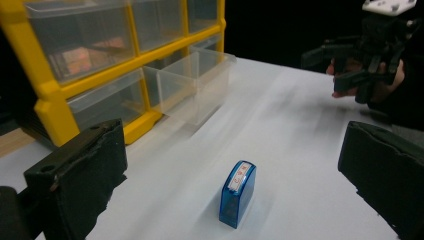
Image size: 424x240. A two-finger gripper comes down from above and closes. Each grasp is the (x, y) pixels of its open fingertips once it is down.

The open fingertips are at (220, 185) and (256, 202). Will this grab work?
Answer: Yes

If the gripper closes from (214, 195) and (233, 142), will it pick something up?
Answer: No

